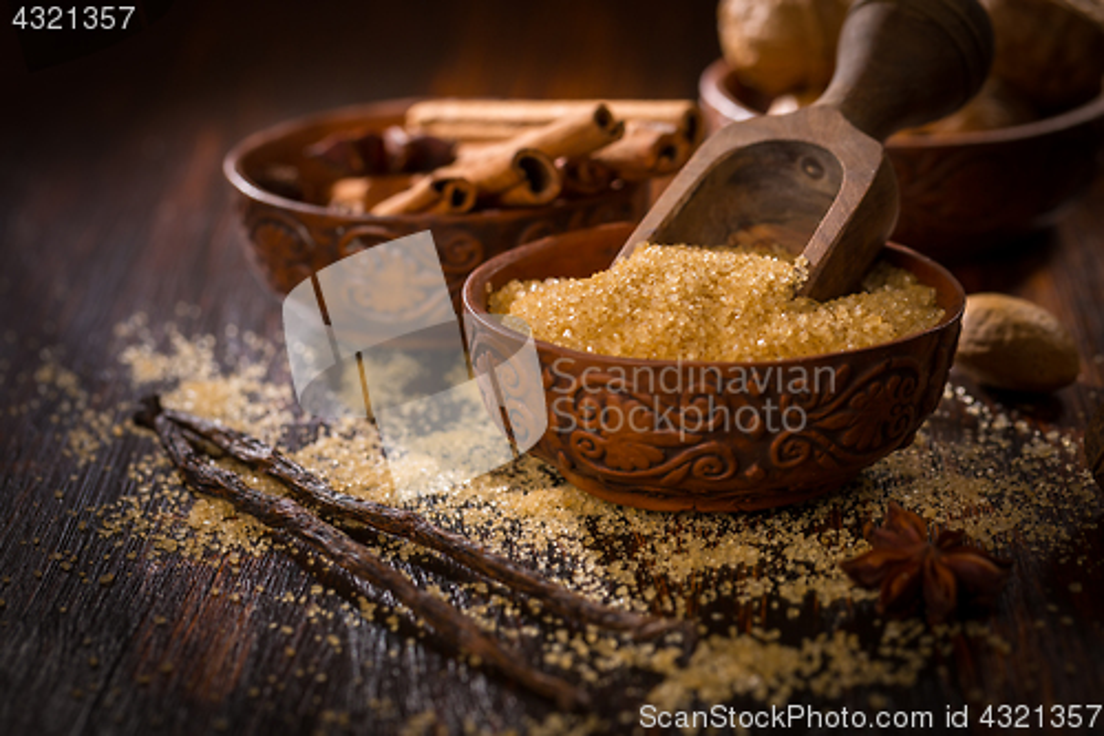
Operator: Which is the more faraway one, the wooden bowl with cinnamon sticks near [449, 175] or the star anise near [926, 569]? Tell me briefly.
Robot: Farther: the wooden bowl with cinnamon sticks
Operator: The carved wooden bowl near [712, 403] — depth, in cm? Tell me briefly.
Robot: Looks like 31.1 centimetres.
Operator: Point [257, 544] is how far from the camera, in cm? Tell me briefly.
Robot: Roughly 33.6 centimetres from the viewpoint.
Operator: Give me the difference in range between point [160, 489] and point [612, 361], the first being farther. Report lengths in cm. Tell me briefly.
Robot: Around 4.8 centimetres, I think.
Operator: Roughly how far is the star anise near [926, 569] from the wooden bowl with cinnamon sticks near [449, 175] in the actual scene, in cm? Tell me briefly.
Robot: Around 15.8 centimetres, point to point.
Operator: What depth would a depth sensor at the camera report for point [846, 542], in cm? Tell me briefly.
Robot: Roughly 32.9 centimetres.
